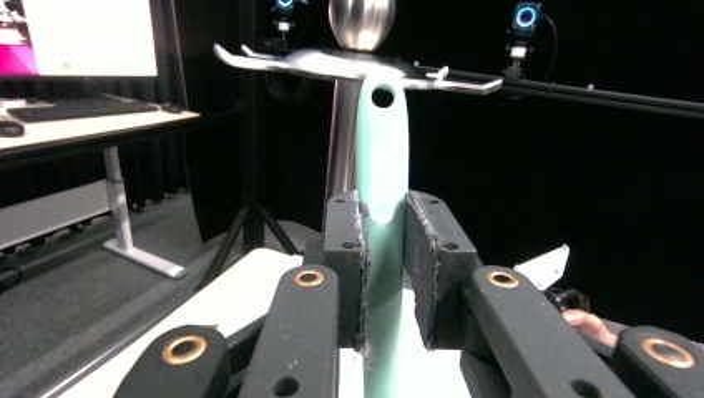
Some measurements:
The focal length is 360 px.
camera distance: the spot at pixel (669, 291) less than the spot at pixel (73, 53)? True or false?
true
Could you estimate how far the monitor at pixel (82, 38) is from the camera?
roughly 55 inches
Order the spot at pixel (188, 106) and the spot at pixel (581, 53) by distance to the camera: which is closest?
the spot at pixel (581, 53)
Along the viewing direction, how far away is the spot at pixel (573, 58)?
roughly 44 inches
